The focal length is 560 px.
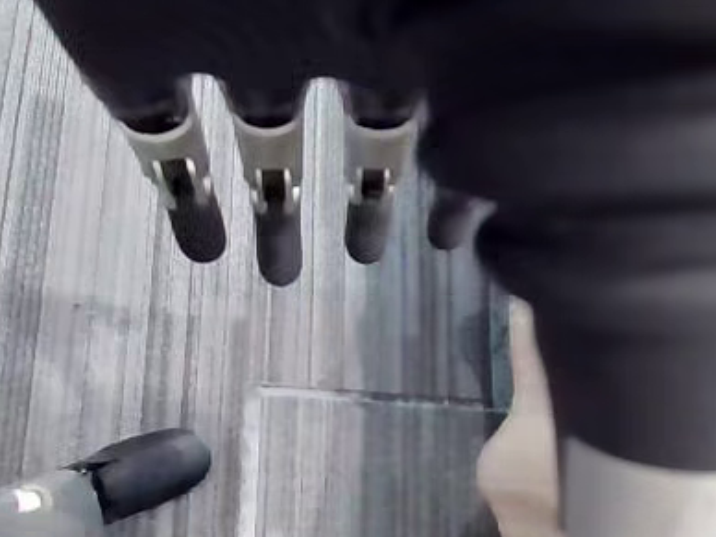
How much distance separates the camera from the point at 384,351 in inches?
26.18

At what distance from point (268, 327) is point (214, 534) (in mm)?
224

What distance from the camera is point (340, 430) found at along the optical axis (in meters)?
0.612

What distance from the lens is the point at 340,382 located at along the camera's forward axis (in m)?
0.630

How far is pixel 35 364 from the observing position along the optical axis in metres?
0.515

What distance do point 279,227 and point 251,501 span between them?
46.2cm

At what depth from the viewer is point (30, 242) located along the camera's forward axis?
550 mm

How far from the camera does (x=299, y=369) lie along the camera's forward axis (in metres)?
0.615

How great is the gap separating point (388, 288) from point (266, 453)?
0.250 metres

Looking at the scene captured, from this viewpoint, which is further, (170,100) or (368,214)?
(368,214)

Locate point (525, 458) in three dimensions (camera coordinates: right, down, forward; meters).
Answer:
(0.130, 0.147, 0.421)

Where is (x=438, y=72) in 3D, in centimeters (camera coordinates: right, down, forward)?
(0.8, -1.9, 6.0)

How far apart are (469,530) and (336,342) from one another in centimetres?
27.5

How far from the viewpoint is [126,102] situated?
104mm

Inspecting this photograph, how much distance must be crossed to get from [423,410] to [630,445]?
621 mm

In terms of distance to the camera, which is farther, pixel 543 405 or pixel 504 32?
pixel 543 405

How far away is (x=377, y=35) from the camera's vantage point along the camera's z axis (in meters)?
0.064

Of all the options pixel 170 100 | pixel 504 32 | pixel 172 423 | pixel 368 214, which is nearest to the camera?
pixel 504 32

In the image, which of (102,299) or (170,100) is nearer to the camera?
(170,100)

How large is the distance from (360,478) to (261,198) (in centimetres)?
50.9

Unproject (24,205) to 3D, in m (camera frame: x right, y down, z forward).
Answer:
(-0.332, -0.061, 0.558)

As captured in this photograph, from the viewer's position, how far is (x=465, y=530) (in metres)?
0.633

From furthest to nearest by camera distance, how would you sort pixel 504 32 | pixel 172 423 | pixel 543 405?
pixel 172 423, pixel 543 405, pixel 504 32
